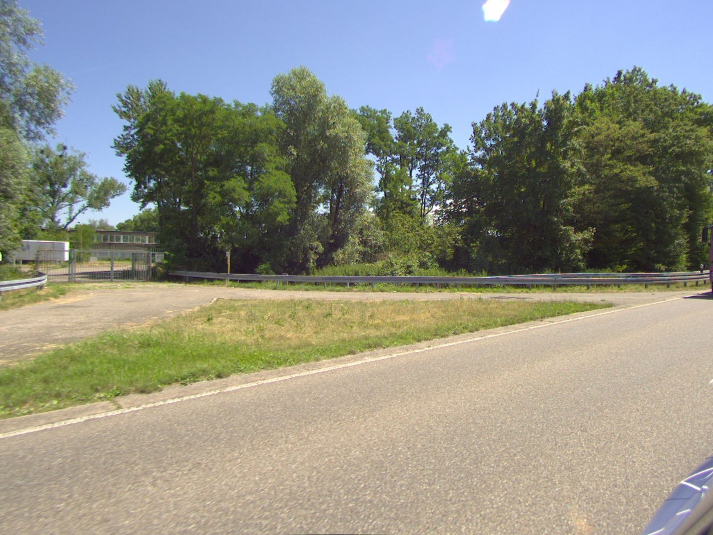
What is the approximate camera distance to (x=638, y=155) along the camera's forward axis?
30696 millimetres

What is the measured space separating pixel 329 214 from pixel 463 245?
56.3 feet

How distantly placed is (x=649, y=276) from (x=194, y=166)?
32.7 meters

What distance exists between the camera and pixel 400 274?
2238 centimetres

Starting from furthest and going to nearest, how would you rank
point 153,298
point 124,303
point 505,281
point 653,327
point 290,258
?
point 290,258 → point 505,281 → point 153,298 → point 124,303 → point 653,327

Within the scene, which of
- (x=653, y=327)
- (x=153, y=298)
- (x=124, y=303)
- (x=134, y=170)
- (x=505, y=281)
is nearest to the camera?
(x=653, y=327)

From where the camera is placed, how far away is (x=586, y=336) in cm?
872

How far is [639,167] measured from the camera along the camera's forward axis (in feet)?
85.8

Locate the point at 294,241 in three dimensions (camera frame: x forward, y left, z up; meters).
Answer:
(33.29, 4.75, 1.86)

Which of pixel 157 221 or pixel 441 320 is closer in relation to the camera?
pixel 441 320

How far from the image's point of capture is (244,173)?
30189 millimetres

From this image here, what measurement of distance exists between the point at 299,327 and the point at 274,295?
9752 millimetres

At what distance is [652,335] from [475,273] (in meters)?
15.2

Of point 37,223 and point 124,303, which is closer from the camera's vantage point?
point 124,303

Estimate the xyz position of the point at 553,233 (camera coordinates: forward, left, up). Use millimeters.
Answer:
(25669, -11196, 1840)

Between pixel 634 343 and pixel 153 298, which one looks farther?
pixel 153 298

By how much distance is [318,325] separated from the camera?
30.0 ft

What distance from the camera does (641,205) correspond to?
2874 cm

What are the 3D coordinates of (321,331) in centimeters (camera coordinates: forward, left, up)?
(871, 71, -120)

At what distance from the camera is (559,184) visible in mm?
25355

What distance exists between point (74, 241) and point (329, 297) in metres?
77.4

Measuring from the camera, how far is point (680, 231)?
2935 centimetres

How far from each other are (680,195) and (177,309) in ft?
100
